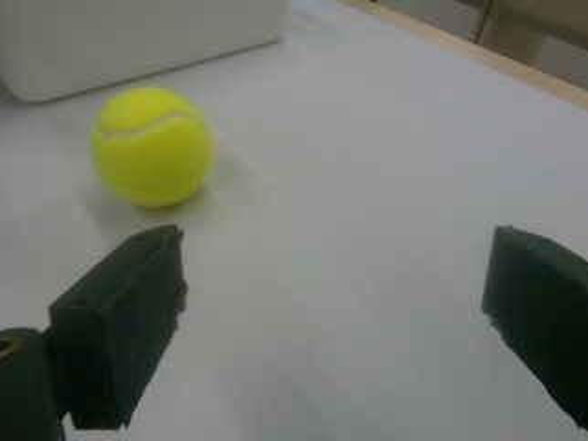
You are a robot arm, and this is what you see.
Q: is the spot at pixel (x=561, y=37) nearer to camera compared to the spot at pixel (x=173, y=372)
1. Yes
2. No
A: 2
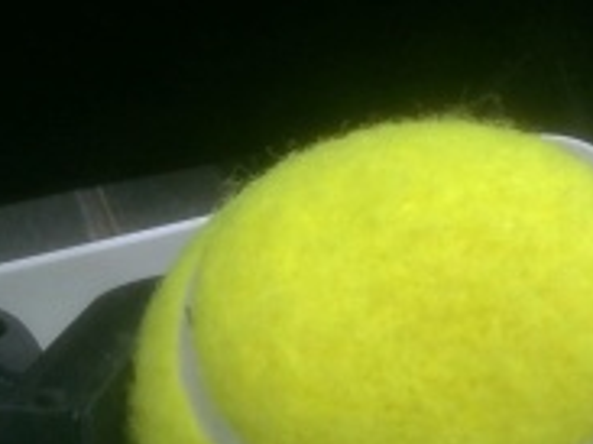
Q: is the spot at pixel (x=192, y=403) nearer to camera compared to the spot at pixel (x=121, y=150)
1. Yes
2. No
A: 1
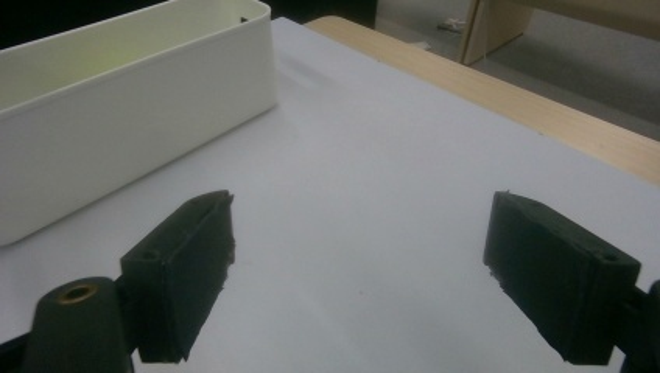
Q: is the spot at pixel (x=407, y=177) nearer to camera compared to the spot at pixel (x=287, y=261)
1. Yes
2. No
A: 2
